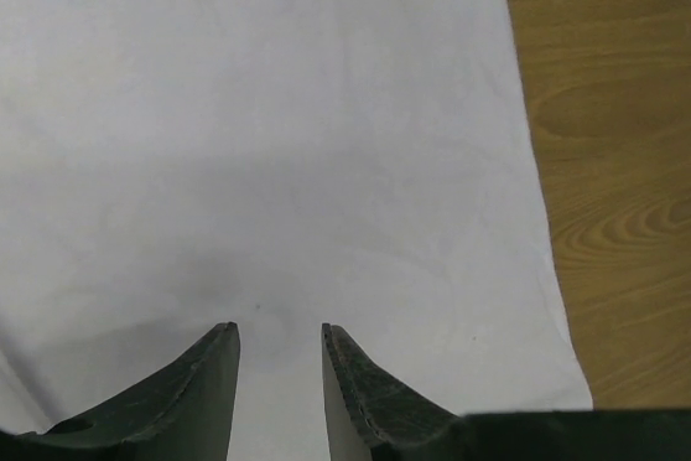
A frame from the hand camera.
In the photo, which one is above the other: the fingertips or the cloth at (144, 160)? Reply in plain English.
The cloth at (144, 160) appears above the fingertips in the photo.
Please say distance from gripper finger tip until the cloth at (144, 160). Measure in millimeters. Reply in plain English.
The fingertips are 78 mm from the cloth.
